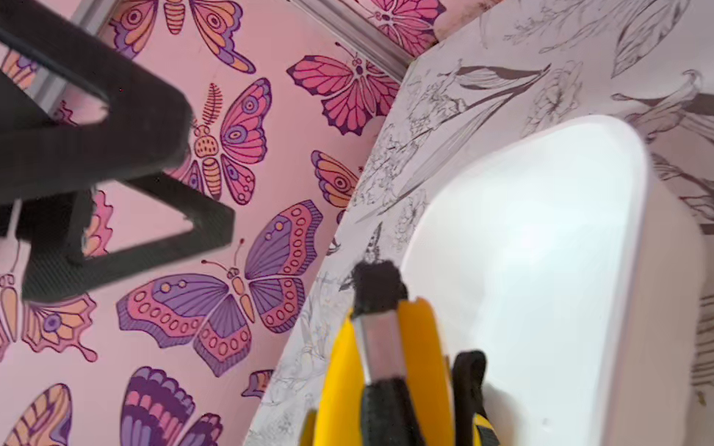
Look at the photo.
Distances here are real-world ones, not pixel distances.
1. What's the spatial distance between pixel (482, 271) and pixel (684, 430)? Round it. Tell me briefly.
The Euclidean distance from pixel (482, 271) to pixel (684, 430) measures 15 cm.
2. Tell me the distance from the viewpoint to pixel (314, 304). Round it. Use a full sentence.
From where the picture was taken, pixel (314, 304) is about 63 cm away.
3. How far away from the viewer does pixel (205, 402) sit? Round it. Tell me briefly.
Pixel (205, 402) appears at a camera distance of 69 cm.
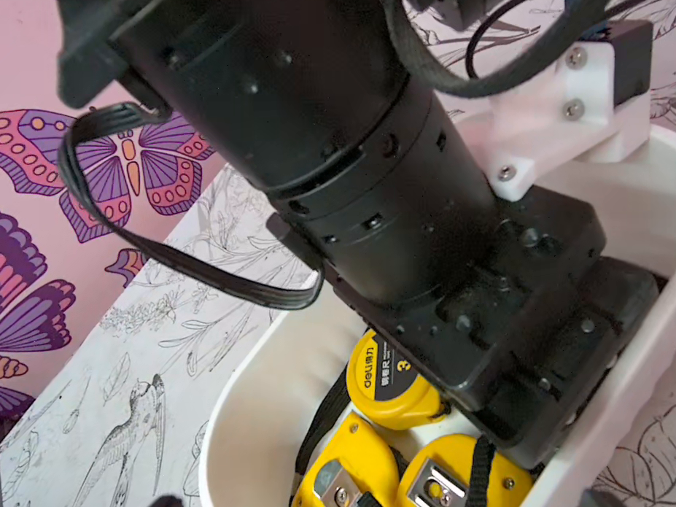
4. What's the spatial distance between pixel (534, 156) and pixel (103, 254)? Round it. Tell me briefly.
The Euclidean distance from pixel (534, 156) to pixel (103, 254) measures 62 cm.
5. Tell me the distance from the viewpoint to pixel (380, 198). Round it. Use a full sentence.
From where the picture was taken, pixel (380, 198) is about 12 cm away.
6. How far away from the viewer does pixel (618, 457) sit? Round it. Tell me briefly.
Pixel (618, 457) appears at a camera distance of 20 cm.
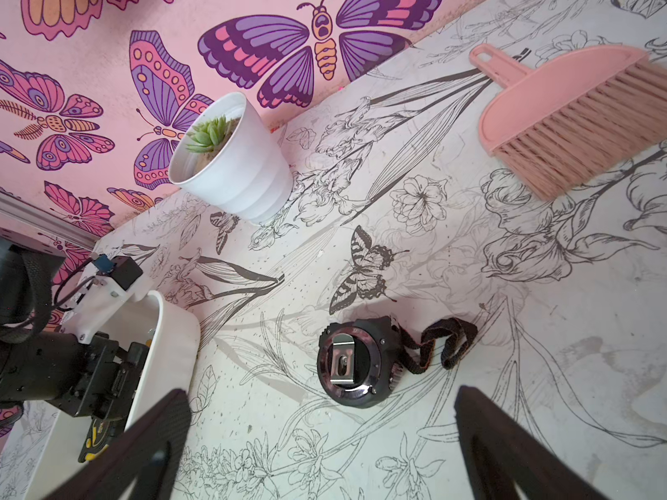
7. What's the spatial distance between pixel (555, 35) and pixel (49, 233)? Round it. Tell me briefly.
The Euclidean distance from pixel (555, 35) to pixel (49, 233) measures 105 cm.
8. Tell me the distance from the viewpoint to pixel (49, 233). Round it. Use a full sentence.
From where the picture was taken, pixel (49, 233) is about 70 cm away.
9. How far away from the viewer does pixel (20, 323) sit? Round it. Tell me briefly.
Pixel (20, 323) appears at a camera distance of 21 cm.
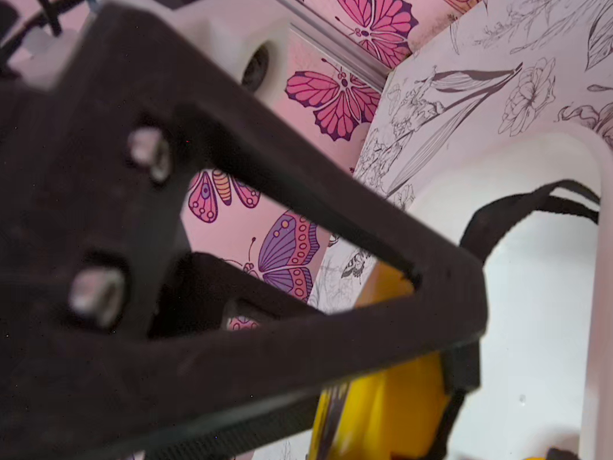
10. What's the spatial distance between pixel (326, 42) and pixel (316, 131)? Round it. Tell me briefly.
The Euclidean distance from pixel (326, 42) to pixel (316, 131) measures 14 cm.
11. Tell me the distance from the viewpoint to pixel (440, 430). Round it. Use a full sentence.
From where the picture was taken, pixel (440, 430) is about 8 cm away.
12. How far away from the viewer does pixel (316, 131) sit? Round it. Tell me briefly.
Pixel (316, 131) appears at a camera distance of 71 cm.
